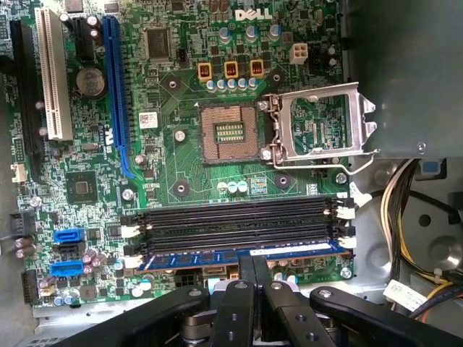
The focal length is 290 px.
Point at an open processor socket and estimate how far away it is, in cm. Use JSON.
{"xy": [229, 133], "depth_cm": 20.7}
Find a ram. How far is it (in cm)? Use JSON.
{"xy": [218, 256], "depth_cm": 19.2}
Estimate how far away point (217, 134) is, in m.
0.207
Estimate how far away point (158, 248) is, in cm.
20.5
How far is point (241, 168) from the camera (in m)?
0.209
